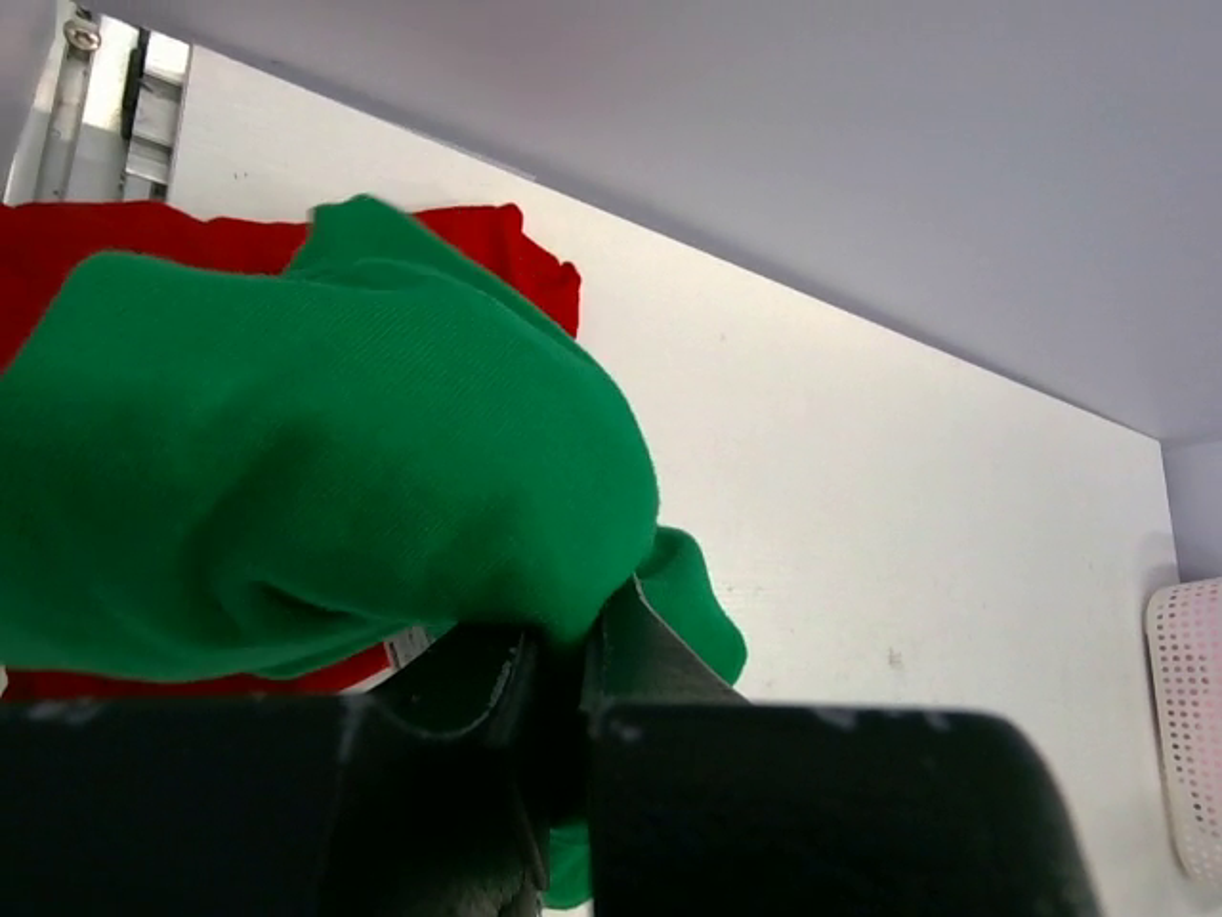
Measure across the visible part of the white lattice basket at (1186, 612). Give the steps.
Real size ≈ 28.5 cm
Opposite edges: (1183, 585), (1183, 868)
Apparent size = 868 − 585 = 283 px
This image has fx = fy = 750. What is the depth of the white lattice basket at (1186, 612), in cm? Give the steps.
Distance from the camera = focal length × real size ÷ apparent size = 750 × 28.5 ÷ 283 = 75.5 cm
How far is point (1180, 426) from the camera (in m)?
0.875
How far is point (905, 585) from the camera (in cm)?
56.3
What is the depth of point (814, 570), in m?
0.501
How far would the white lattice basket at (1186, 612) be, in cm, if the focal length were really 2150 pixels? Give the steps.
Distance from the camera = focal length × real size ÷ apparent size = 2150 × 28.5 ÷ 283 = 216.5 cm
